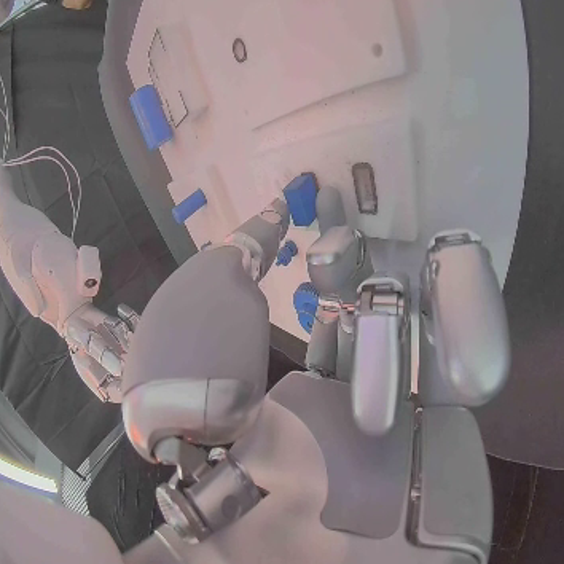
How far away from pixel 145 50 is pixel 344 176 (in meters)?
0.268

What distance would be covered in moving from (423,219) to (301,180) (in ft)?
0.227

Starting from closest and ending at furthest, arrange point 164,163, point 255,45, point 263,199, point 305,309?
point 255,45 → point 263,199 → point 305,309 → point 164,163

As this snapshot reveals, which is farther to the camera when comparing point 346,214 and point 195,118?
point 195,118

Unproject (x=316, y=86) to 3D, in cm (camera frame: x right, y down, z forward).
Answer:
(1.6, -7.7, 8.7)

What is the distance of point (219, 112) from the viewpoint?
149mm

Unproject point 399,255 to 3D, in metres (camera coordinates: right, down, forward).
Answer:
(0.071, -0.012, 0.118)

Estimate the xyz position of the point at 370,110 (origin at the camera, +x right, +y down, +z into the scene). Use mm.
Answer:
(42, -65, 83)

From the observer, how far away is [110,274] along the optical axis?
35.35 inches

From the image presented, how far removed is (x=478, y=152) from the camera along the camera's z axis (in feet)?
0.197

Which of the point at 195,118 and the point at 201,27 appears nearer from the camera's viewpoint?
the point at 201,27

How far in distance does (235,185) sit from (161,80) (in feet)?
0.374

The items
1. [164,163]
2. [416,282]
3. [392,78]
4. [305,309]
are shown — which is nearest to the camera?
[392,78]

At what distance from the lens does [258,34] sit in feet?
0.286

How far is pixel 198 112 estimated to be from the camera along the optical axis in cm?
15.5

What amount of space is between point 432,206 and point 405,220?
0.051ft

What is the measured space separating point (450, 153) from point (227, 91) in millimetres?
146

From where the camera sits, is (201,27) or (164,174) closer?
(201,27)

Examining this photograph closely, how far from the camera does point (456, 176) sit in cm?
7.2

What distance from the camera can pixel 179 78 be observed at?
133 mm

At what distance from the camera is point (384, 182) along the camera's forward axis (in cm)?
9.4

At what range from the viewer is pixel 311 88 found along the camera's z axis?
0.089 meters

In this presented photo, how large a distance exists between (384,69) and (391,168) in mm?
37
